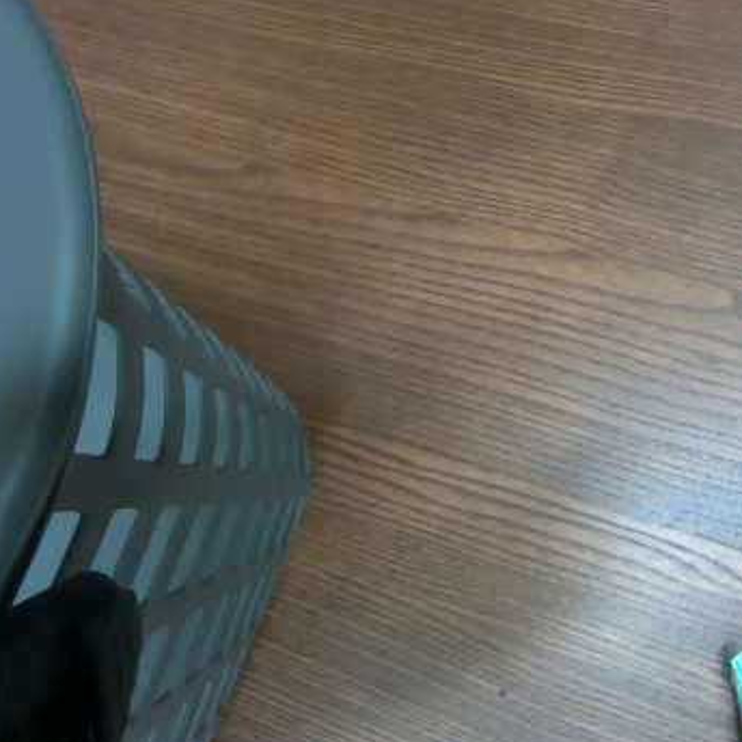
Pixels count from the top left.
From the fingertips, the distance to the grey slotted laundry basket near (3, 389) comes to 6 cm.
